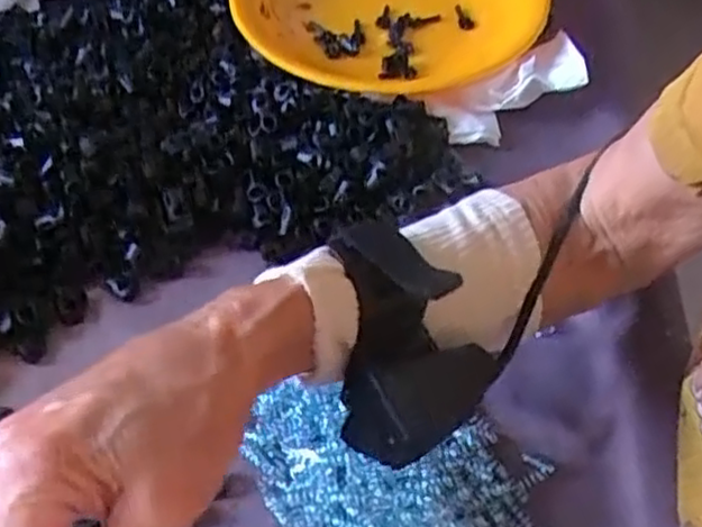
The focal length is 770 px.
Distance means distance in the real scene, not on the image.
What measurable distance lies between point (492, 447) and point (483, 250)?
0.118m

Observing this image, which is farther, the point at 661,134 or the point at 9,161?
the point at 9,161

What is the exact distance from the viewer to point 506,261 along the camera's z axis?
0.342 meters

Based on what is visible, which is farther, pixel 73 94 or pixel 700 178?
pixel 73 94

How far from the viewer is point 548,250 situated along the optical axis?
14.02 inches

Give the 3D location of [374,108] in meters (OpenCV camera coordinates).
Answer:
(0.016, -0.108, 0.538)

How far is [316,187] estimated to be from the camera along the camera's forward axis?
0.483 metres

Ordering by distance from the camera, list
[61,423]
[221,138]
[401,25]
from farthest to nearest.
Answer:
1. [401,25]
2. [221,138]
3. [61,423]

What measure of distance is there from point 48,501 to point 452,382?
0.532 ft

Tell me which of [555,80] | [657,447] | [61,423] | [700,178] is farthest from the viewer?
[555,80]

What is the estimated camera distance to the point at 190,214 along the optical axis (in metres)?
0.478

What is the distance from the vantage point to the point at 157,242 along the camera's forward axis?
46.7 centimetres

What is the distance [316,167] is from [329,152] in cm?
1.8

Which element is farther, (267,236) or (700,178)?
(267,236)

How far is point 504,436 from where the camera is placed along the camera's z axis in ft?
1.320

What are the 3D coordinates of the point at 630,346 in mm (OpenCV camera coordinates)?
(156, 46, 430)

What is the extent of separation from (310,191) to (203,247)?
2.90 inches

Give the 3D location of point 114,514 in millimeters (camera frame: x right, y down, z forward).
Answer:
(-70, 74, 233)

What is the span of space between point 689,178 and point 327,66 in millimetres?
332

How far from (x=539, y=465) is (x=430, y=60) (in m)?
0.342

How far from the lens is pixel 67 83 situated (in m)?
0.517

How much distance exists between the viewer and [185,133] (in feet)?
1.650

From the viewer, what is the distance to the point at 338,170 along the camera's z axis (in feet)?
1.590
